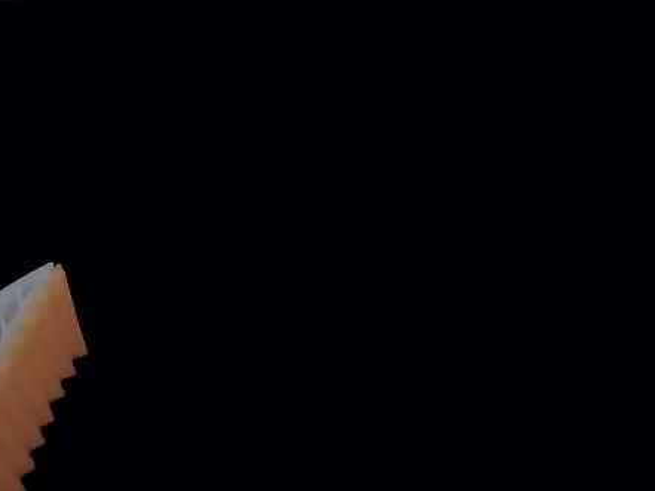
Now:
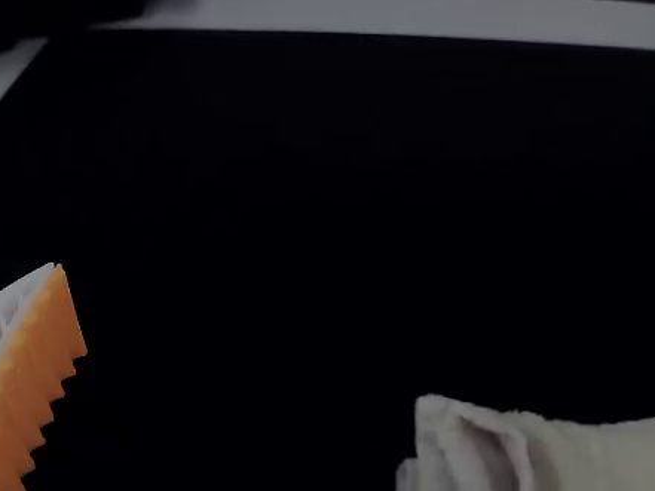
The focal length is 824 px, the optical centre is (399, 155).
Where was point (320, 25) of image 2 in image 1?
out of view
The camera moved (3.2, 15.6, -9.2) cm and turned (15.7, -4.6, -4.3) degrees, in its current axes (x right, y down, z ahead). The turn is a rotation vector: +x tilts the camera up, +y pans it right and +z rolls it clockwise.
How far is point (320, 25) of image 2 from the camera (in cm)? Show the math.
Same point in image 1: out of view, so can't triangulate
Estimated depth ≈ 95.7 cm
